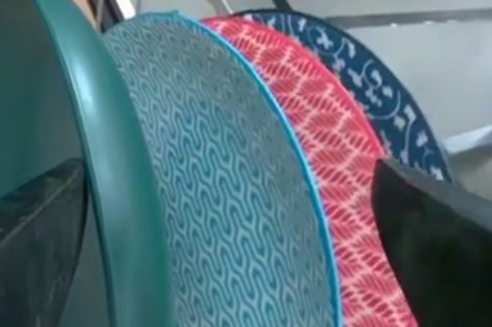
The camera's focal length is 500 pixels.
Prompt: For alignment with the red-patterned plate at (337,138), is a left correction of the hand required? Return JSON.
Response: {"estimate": false}

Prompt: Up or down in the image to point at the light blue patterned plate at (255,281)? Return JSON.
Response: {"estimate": "down"}

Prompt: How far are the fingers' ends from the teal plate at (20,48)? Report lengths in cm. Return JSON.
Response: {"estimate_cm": 12}

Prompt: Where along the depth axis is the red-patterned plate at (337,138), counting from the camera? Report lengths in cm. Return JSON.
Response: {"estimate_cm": 18}

